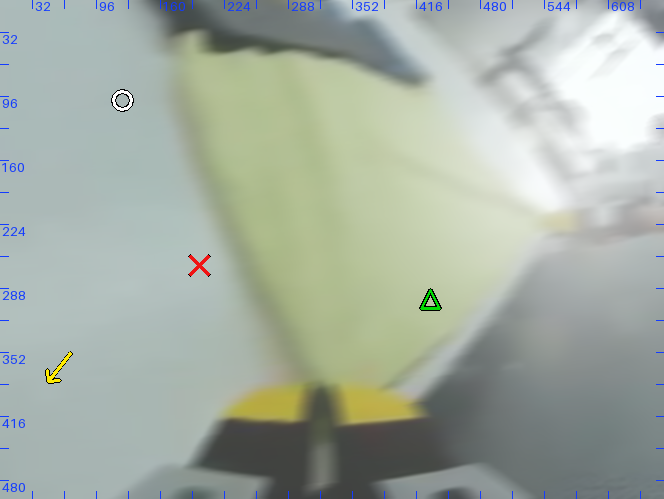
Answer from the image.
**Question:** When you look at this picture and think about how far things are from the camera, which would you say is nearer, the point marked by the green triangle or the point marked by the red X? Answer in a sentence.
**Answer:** When the point marked by the green triangle and the point marked by the red X are compared by distance to the camera, the closer is the point marked by the red X.

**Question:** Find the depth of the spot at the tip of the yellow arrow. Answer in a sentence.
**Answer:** From where the picture was taken, the spot at the tip of the yellow arrow is about 8.7 cm away.

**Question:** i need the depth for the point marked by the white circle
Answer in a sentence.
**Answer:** From where the picture was taken, the point marked by the white circle is about 16.1 cm away.

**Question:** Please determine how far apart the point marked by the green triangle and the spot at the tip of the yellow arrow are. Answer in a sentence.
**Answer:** distance from the point marked by the green triangle to the spot at the tip of the yellow arrow is roughly 19.7 cm

